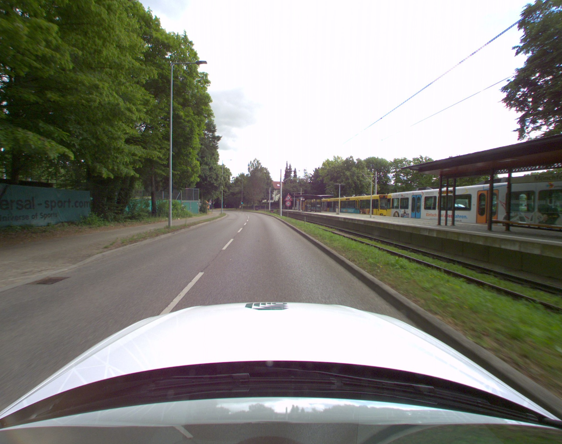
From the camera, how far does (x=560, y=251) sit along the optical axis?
7.57m

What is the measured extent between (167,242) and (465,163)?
45.0 ft

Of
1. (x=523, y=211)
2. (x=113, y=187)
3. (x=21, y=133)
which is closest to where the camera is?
(x=21, y=133)

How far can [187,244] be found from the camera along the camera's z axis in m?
10.3

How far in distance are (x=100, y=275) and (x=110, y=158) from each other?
15.8 feet

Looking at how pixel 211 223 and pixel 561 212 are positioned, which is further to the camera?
pixel 211 223

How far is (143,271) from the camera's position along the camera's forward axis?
5.94 meters

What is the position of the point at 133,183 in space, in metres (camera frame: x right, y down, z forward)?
(-11.69, -2.99, 19.17)

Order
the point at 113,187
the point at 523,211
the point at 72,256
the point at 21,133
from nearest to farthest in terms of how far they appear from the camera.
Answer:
the point at 21,133
the point at 72,256
the point at 523,211
the point at 113,187

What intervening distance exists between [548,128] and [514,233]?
51.2 ft

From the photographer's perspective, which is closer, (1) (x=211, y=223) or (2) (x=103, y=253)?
(2) (x=103, y=253)

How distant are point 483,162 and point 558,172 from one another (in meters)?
2.23

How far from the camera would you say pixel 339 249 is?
26.1 feet

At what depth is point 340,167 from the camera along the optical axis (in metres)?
66.7

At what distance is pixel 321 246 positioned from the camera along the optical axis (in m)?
9.02

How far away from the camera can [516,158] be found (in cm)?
1007

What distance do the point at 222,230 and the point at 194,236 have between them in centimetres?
353

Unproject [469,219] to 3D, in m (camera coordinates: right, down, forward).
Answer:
(12.41, -0.21, 18.03)

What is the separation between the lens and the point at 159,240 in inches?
445

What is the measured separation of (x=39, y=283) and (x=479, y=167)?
16.8 meters

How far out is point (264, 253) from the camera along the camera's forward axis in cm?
823

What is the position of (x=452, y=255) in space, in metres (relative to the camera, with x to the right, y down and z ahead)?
(7.16, 1.35, 11.53)

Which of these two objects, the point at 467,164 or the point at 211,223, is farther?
the point at 211,223
